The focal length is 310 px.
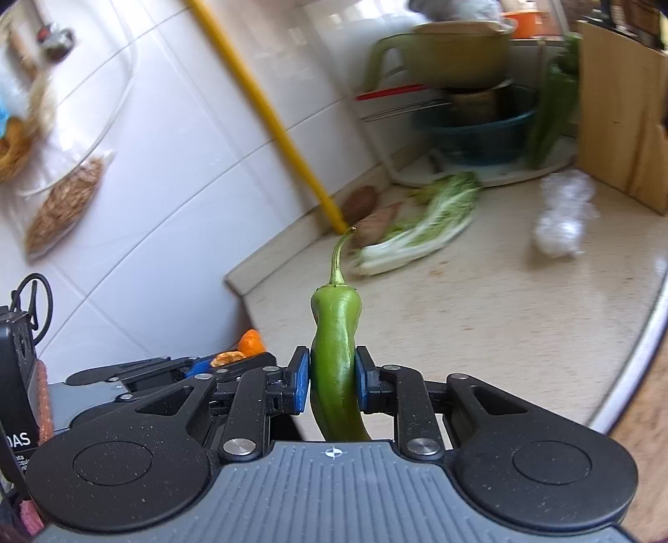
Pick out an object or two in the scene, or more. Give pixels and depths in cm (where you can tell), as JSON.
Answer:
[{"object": "long green pepper", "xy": [334, 355], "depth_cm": 12.7}, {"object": "crumpled clear plastic wrap", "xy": [562, 222]}, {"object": "orange peel", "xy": [251, 345], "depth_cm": 21.5}]

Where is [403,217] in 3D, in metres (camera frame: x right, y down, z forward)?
(0.097, -0.090, 0.427)

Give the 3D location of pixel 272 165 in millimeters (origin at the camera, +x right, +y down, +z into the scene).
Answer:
(-88, -169, 428)

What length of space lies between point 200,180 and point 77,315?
0.304m

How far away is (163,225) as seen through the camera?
15.66 inches

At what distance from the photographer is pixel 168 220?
39.8 cm

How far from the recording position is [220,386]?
94mm

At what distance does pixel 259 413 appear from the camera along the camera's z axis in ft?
0.232

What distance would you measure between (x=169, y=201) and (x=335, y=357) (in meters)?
0.376

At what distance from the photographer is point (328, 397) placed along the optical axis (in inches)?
4.64

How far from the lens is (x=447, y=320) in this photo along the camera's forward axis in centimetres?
28.3

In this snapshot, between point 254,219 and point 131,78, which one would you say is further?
point 254,219

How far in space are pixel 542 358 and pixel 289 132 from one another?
0.413 m

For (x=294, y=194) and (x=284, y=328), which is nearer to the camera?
(x=284, y=328)

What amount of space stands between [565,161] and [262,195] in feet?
1.467

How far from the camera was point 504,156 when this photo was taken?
374mm

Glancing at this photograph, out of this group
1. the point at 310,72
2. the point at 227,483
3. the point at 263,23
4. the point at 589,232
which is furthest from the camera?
the point at 310,72

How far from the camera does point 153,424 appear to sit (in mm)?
59
